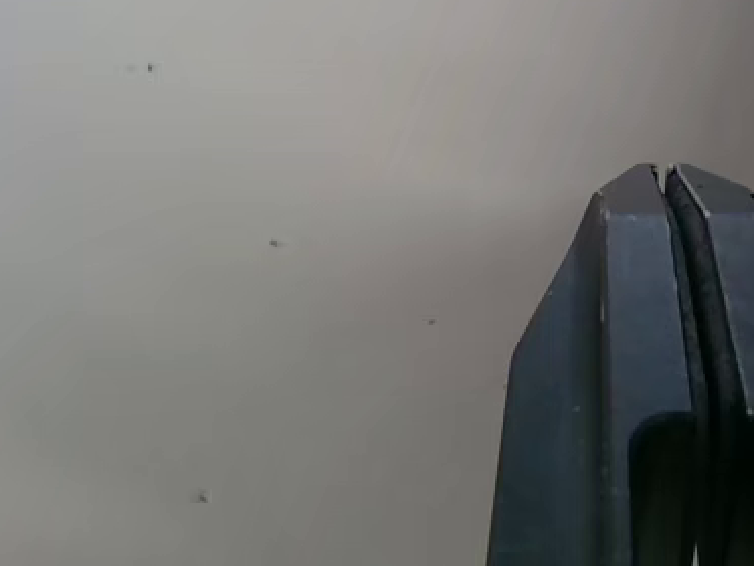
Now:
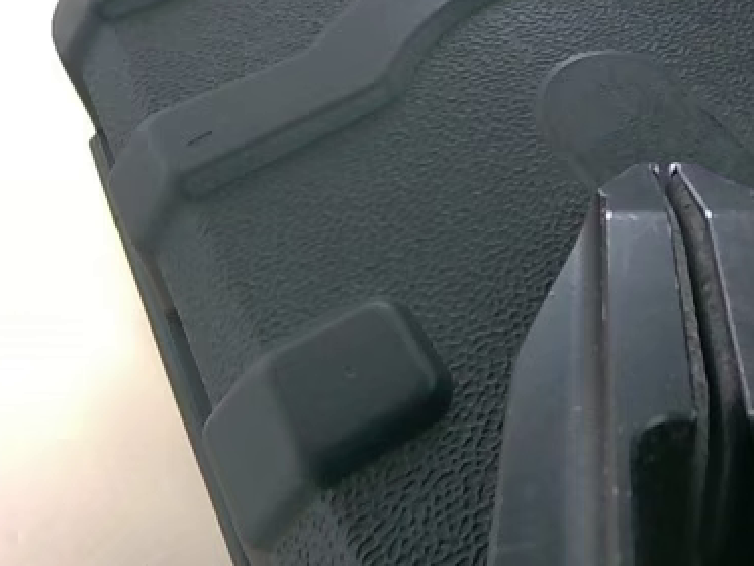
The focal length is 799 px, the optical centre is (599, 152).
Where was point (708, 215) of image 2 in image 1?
moved
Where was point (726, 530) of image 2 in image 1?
on the gripper
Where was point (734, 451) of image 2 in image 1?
on the gripper
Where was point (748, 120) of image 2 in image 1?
out of view
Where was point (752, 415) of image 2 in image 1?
on the gripper
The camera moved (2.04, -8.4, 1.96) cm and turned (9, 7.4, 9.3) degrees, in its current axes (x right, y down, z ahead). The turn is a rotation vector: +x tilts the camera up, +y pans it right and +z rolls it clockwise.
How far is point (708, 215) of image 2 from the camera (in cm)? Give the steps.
Match in image 1: it moved, so can't triangulate
Depth ≈ 7.8 cm
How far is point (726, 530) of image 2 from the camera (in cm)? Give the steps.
Match in image 1: it moves with the camera, so can't triangulate
Depth ≈ 6.1 cm
